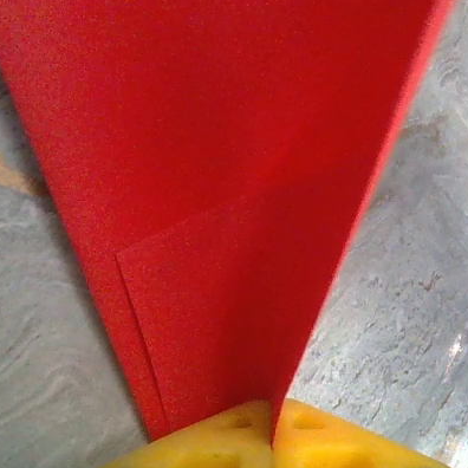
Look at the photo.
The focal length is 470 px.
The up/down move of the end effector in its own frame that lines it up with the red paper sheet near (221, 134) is 5.5 centimetres up.
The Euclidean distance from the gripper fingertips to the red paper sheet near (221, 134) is 5.8 centimetres.
